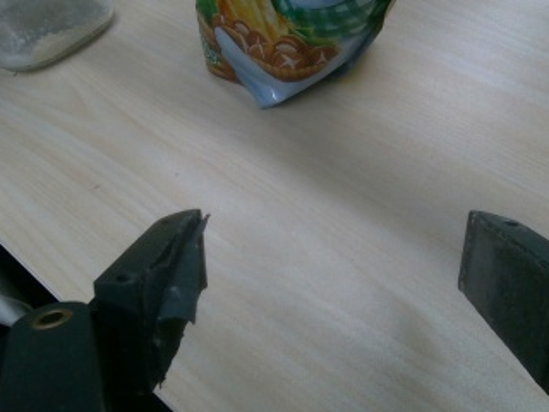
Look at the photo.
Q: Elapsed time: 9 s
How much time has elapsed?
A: 9 seconds have elapsed.
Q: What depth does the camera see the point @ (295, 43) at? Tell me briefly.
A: Looks like 141 millimeters.
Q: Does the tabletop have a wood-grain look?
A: Yes, the tabletop has a light wood-grain look.
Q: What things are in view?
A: A colorful food package, a clear plastic-looking item, a light wood-grain table and two dark gripper fingers are in view.
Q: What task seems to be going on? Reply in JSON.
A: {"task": "possibly reaching for a colorful package on a table", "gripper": "open and empty"}
